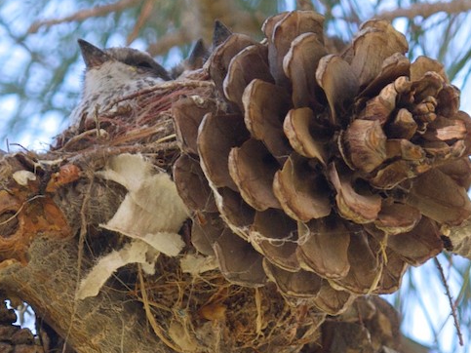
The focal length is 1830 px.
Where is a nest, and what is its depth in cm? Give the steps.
Position in the image: (223, 318)
Edge pixels: (137, 293), (310, 341)
Apparent span = sqrt((310 - 137)^2 + (341 - 293)^2) = 180 px
Real span: about 4.7 cm
Distance from the camera = focal length * real span / apparent span = 1830 * 4.7 / 180 = 47.8 cm
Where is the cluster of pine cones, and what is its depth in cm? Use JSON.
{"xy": [273, 233], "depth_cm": 42.8}
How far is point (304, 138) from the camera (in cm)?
42.4
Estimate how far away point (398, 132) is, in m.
0.420
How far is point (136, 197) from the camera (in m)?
0.459
